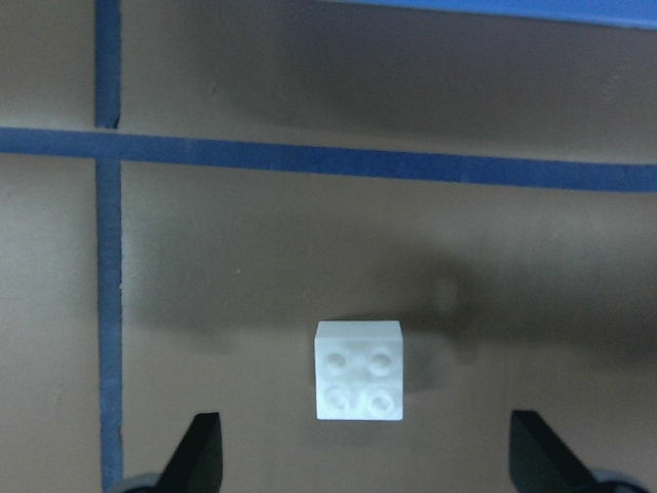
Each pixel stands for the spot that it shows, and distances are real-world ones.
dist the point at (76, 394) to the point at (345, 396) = 0.119 metres
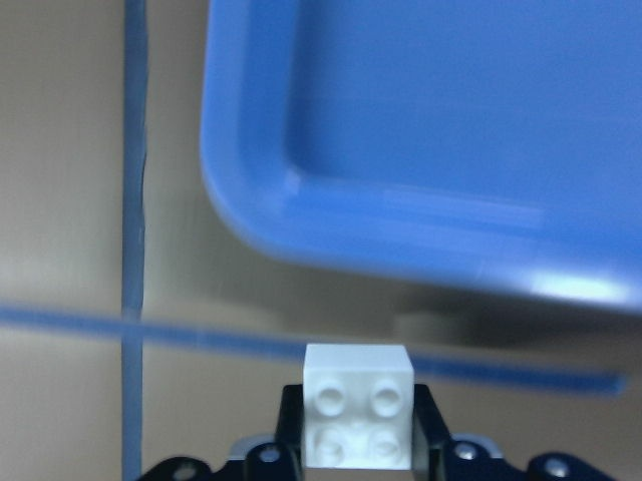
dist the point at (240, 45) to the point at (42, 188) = 0.123 metres
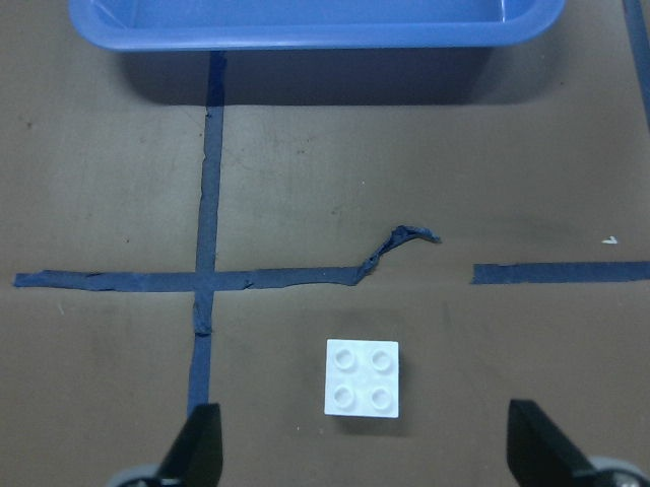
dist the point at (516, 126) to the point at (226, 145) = 0.157 metres
